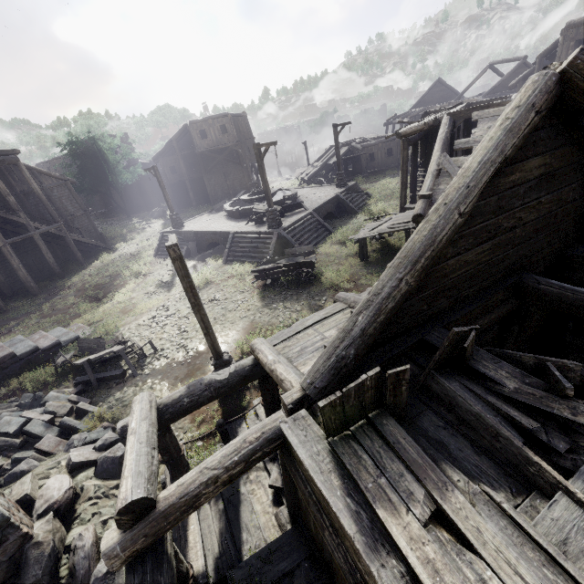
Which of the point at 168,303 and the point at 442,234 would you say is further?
the point at 168,303

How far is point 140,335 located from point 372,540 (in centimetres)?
1304

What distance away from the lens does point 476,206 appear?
13.9ft

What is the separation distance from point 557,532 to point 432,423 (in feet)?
4.20

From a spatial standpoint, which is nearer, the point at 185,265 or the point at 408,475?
the point at 408,475

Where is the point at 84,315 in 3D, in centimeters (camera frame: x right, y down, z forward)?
(-1160, 130, 1631)

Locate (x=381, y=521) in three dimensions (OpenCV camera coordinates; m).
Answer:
(0.77, 1.96, 2.49)

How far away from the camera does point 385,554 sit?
7.83 ft

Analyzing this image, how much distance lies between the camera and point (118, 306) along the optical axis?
16141mm

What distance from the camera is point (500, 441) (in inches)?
117

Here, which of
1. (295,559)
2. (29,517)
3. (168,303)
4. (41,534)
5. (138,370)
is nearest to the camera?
(295,559)

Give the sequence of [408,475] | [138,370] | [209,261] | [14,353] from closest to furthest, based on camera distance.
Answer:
[408,475] → [138,370] → [14,353] → [209,261]

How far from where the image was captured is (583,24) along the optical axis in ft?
56.5

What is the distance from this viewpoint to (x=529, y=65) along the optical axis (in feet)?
98.8

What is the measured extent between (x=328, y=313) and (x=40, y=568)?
6.82 metres

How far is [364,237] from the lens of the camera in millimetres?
14305

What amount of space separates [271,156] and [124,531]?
260ft

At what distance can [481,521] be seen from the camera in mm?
2340

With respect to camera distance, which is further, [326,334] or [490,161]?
[326,334]

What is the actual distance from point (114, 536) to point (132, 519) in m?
0.27

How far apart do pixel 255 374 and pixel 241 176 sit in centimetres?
3598

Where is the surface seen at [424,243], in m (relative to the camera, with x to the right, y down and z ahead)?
(1.71, -0.63, 3.77)

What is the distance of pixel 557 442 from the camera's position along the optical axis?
2.93 m
